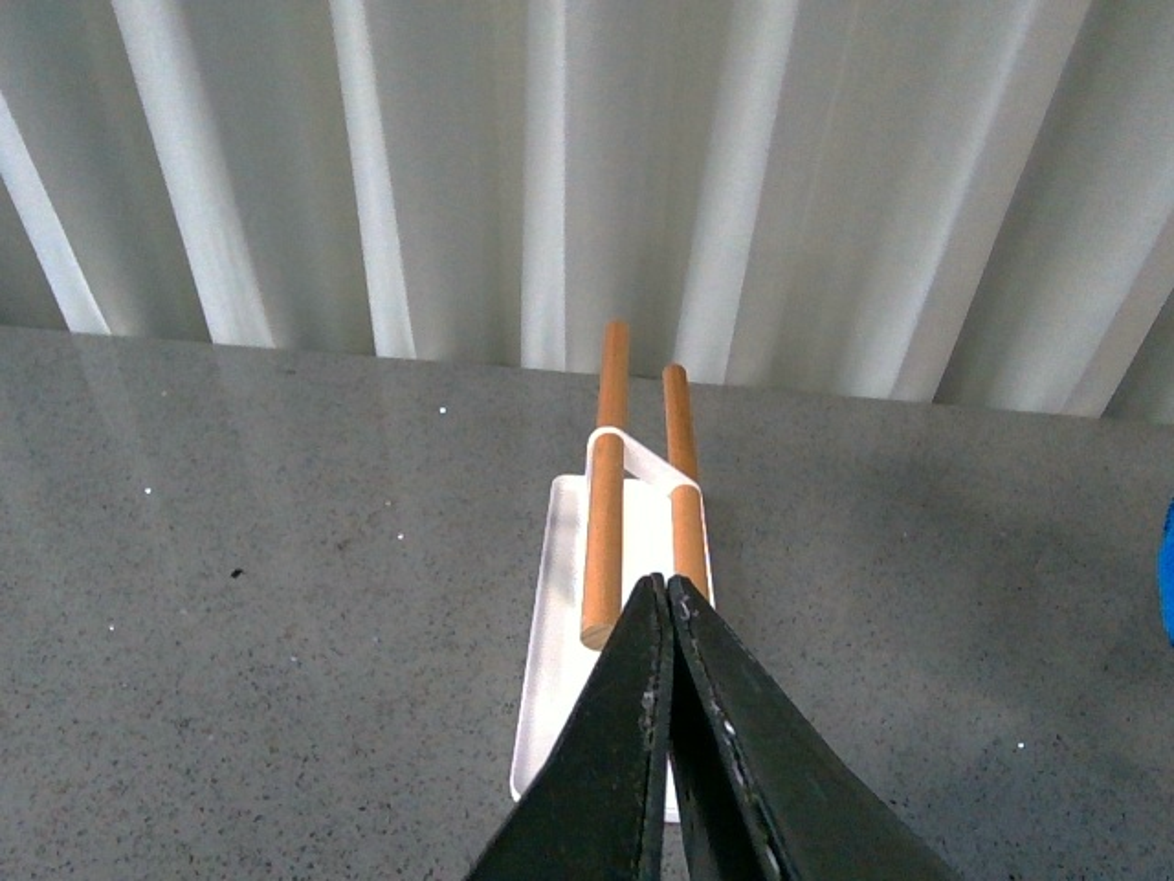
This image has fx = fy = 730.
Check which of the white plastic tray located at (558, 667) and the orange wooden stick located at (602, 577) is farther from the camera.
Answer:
white plastic tray
